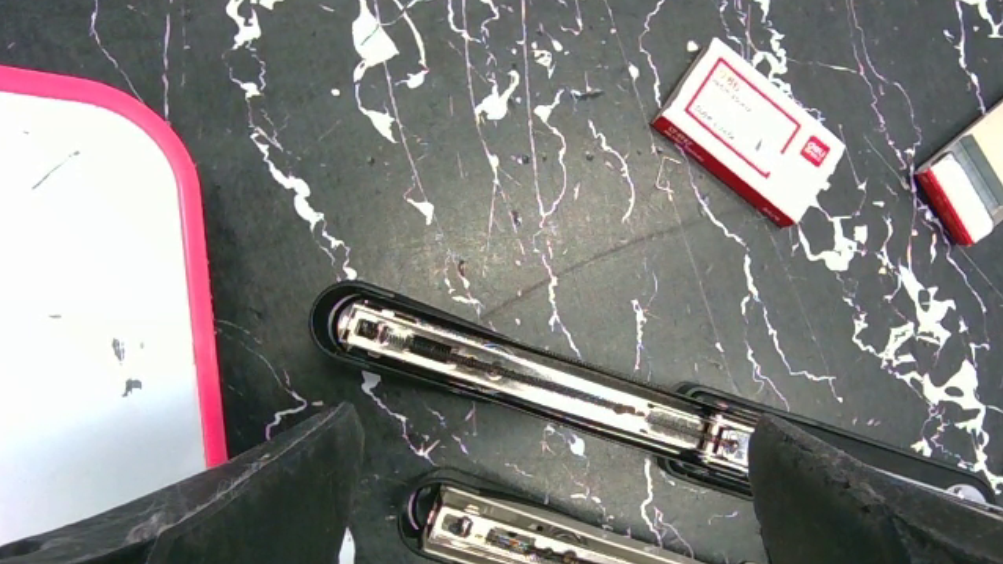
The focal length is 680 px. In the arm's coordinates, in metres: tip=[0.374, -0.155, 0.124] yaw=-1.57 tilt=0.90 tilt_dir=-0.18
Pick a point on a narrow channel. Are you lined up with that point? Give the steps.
Narrow channel: at (503, 366)
Spot straight below the gripper: (499, 397)
Error right in the picture ~ 0.001 m
Error up in the picture ~ 0.010 m
Picture right, in the arm's axes = (cos(yaw), sin(yaw)) = (cos(-1.57), sin(-1.57)) = (0.001, -1.000)
Picture up, in the arm's axes = (-sin(yaw), cos(yaw)) = (1.000, 0.001)
Move = error right * picture right + error up * picture up = 0.001 * (0.001, -1.000) + 0.010 * (1.000, 0.001) = (0.010, -0.001) m
New position = tip + move = (0.374, -0.155) + (0.010, -0.001) = (0.384, -0.156) m
Length of the move = sqrt(0.010**2 + (-0.001)**2) = 0.010 m
Lined up (within 0.02 m)? 0.010 < 0.02, so yes
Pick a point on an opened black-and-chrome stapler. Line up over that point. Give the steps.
Opened black-and-chrome stapler: at (700, 432)
Spot straight below the gripper: (499, 397)
Error right in the picture ~ 0.072 m
Error up in the picture ~ -0.013 m
Picture right, in the arm's axes = (cos(yaw), sin(yaw)) = (cos(-1.57), sin(-1.57)) = (0.001, -1.000)
Picture up, in the arm's axes = (-sin(yaw), cos(yaw)) = (1.000, 0.001)
Move = error right * picture right + error up * picture up = 0.072 * (0.001, -1.000) + (-0.013) * (1.000, 0.001) = (-0.013, -0.072) m
New position = tip + move = (0.374, -0.155) + (-0.013, -0.072) = (0.361, -0.227) m
Length of the move = sqrt((-0.013)**2 + (-0.072)**2) = 0.073 m
Lined up before moving (within 0.02 m)? 0.073 >= 0.02, so no
